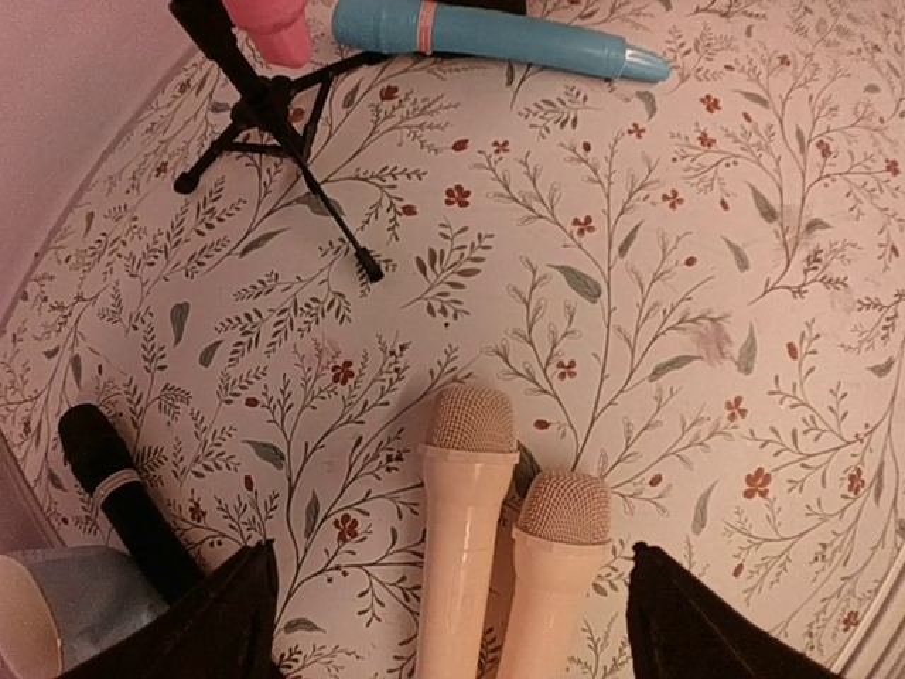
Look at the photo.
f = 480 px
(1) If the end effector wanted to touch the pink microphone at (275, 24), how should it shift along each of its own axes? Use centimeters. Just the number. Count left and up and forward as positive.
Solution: 6.5, 12.7, 11.7
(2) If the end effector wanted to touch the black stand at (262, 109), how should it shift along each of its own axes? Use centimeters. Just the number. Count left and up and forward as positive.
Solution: 10.7, 9.9, 21.1
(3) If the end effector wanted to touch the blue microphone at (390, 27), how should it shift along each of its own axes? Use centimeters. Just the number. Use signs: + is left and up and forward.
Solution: 3.9, 15.2, 27.3
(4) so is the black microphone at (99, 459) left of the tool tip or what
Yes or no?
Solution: Yes.
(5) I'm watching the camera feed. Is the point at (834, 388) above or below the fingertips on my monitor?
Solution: Above.
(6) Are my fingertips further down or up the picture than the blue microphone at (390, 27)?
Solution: Down.
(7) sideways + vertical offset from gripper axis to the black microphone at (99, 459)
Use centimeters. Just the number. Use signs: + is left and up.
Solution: 22.8, -9.5
